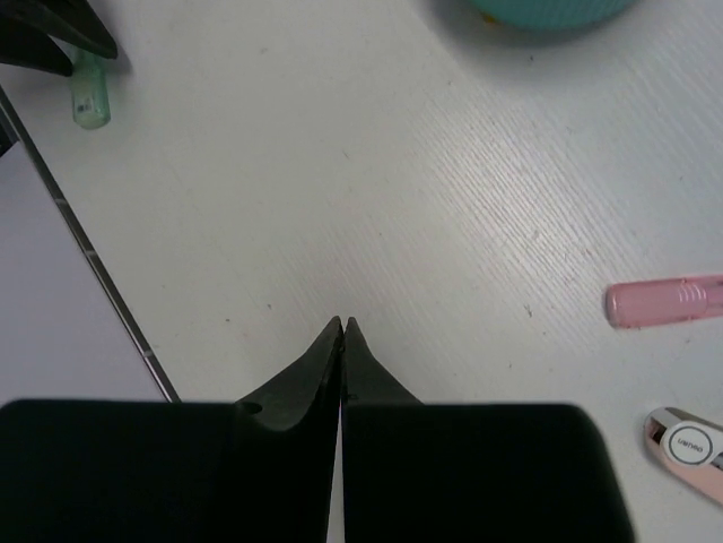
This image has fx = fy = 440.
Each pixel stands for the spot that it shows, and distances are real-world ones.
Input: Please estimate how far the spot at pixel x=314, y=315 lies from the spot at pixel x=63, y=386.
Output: About 223 millimetres
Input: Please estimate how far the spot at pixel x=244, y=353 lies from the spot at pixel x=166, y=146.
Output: About 171 millimetres
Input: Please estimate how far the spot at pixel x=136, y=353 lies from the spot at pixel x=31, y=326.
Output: About 105 millimetres
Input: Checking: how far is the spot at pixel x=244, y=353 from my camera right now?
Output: About 325 millimetres
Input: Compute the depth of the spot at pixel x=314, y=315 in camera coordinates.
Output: About 313 millimetres
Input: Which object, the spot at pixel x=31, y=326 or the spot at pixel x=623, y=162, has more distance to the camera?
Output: The spot at pixel x=31, y=326
